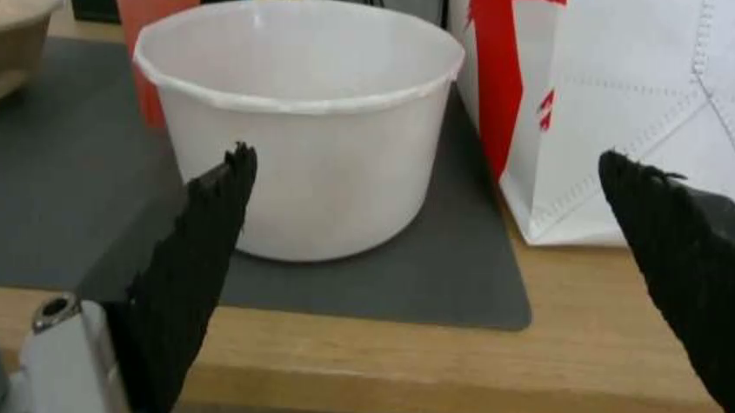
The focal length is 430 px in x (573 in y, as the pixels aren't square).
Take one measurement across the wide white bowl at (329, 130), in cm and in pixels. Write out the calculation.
Actual size ~ 16.7 cm
Edge pixels: (168, 130), (441, 130)
Apparent size = 441 - 168 = 273 px
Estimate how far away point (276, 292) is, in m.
0.248
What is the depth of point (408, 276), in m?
0.271
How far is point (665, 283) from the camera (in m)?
0.099
